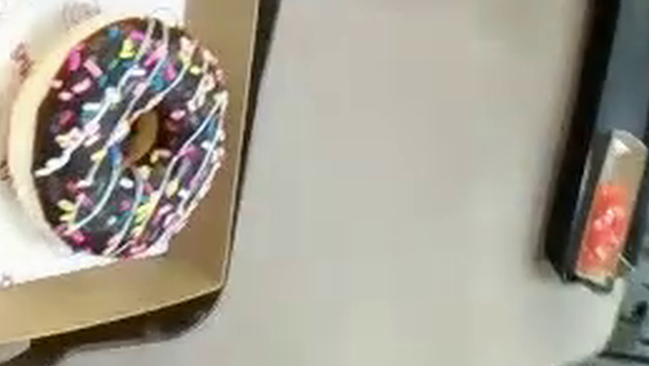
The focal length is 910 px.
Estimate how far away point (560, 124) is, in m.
0.81
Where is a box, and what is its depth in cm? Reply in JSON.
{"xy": [21, 292], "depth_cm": 31.0}
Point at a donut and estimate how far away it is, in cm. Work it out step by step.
Pixel: (126, 134)
Endpoints: (107, 257), (139, 18)
Span in pixels = √((139 − 107)² + (257 − 18)²) = 241 px
Real span ≈ 8.9 cm
Depth = focal length × real span / span in pixels = 910 × 8.9 / 241 = 33.6 cm
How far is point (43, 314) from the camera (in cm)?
31.7
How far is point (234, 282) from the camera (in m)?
0.46
